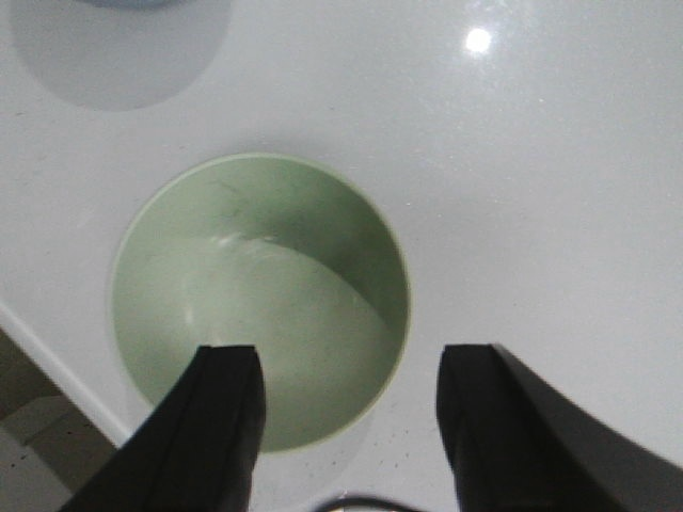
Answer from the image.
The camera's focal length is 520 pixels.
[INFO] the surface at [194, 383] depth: 9.7cm.
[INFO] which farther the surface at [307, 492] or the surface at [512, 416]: The surface at [307, 492].
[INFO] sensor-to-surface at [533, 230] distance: 28.5cm.
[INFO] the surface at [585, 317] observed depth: 27.8cm.
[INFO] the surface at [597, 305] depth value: 27.9cm.
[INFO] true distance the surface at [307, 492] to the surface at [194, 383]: 20.4cm.
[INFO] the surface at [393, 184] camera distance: 29.1cm.
